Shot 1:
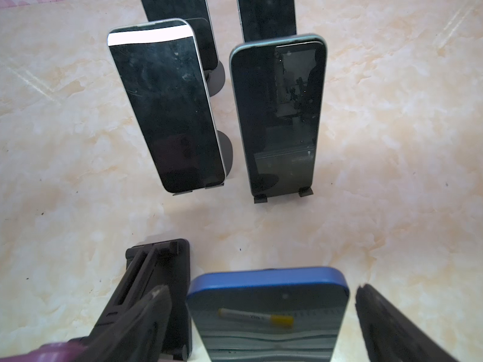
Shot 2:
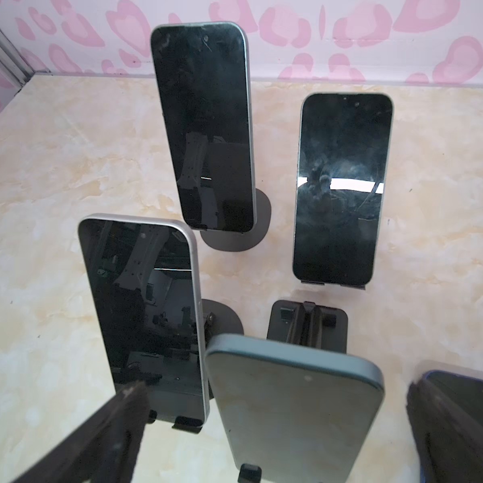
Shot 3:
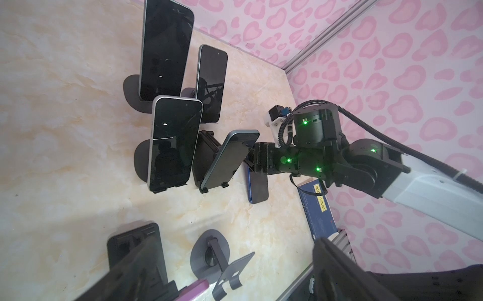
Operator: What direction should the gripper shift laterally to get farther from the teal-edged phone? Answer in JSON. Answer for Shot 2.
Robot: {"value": "left"}
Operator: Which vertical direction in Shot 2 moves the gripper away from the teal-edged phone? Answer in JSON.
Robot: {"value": "up"}
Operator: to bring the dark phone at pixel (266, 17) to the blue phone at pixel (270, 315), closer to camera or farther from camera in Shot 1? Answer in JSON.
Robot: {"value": "closer"}
